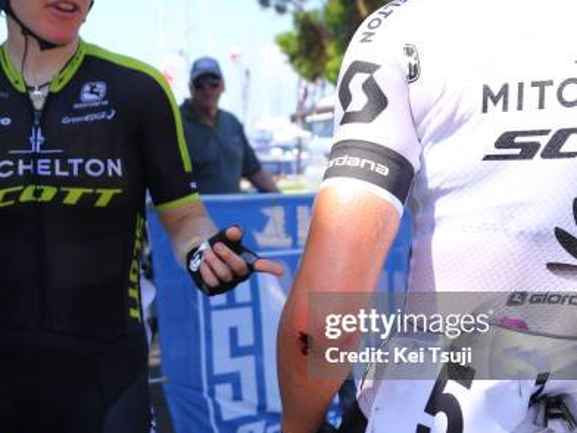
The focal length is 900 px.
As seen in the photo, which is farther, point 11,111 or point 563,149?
point 11,111

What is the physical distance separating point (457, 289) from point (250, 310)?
3.22m

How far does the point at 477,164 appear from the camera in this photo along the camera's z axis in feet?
5.06

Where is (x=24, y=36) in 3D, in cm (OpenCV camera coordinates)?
(-79, -54, 266)

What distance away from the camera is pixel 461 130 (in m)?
1.55

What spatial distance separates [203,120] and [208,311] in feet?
8.72

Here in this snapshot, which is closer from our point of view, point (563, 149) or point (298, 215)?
point (563, 149)

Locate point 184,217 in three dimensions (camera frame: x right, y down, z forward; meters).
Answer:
(-0.31, 0.00, 2.68)

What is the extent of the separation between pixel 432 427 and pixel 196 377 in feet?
10.2

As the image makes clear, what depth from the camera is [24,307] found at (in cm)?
254

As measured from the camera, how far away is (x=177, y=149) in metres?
2.69

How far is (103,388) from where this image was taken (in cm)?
250

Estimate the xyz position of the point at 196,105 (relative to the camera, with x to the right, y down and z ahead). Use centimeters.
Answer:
(-71, -86, 694)

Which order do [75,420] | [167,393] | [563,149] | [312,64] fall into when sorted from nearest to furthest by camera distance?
1. [563,149]
2. [75,420]
3. [167,393]
4. [312,64]

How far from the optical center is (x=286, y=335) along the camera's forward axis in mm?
1625

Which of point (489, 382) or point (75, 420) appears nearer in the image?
point (489, 382)

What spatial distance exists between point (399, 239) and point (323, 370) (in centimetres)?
373

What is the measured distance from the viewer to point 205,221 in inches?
105

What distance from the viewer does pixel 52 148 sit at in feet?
8.42

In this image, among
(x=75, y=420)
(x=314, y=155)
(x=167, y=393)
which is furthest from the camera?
(x=314, y=155)

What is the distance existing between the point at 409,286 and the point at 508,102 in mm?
380

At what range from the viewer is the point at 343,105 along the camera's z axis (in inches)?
63.6
